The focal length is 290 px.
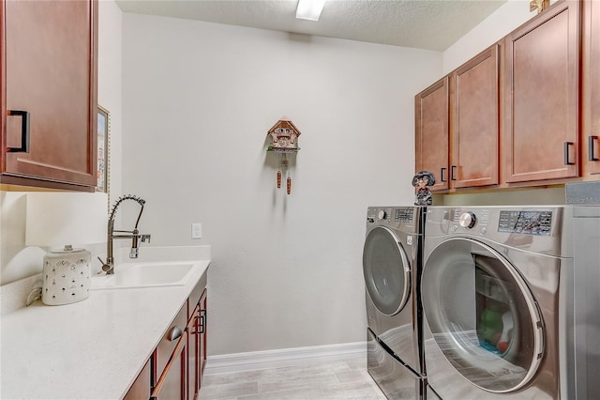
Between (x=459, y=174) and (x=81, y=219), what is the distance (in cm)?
229

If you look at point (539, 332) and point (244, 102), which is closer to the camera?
point (539, 332)

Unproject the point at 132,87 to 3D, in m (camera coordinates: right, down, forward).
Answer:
(-1.24, -0.83, 2.14)

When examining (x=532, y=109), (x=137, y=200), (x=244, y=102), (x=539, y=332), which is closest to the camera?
(x=539, y=332)

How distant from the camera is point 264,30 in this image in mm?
2342

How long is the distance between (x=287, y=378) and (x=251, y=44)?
2.59 meters

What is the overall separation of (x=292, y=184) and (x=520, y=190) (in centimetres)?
160

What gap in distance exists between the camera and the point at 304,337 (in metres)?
2.38

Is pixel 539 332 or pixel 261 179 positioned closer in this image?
pixel 539 332

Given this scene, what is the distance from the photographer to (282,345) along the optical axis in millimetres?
2348

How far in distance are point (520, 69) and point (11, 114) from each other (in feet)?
7.24

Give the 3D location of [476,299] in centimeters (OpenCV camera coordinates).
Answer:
(82, 46, 135)

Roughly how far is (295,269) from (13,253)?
169cm

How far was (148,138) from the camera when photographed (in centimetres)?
216

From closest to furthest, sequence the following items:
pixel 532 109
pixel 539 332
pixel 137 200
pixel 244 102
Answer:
pixel 539 332 < pixel 532 109 < pixel 137 200 < pixel 244 102

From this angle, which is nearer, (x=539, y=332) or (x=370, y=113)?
(x=539, y=332)

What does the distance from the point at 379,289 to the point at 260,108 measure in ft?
5.44

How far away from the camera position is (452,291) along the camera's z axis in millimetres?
1471

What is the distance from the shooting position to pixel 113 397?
0.61 meters

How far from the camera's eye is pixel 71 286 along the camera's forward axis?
4.04 ft

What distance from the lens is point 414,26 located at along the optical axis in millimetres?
2299

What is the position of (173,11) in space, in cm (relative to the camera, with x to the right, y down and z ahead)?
(-93, -138, 212)

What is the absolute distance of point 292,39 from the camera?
2.39m
